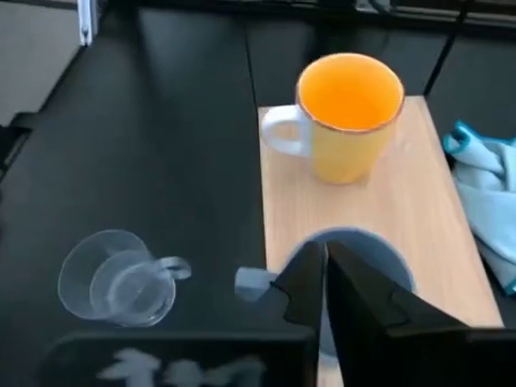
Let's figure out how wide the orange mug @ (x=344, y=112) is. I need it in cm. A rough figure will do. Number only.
9
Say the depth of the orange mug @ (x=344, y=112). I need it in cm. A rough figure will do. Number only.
32
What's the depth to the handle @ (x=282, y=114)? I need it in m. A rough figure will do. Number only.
0.30
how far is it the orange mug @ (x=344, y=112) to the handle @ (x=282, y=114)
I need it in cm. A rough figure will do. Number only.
6
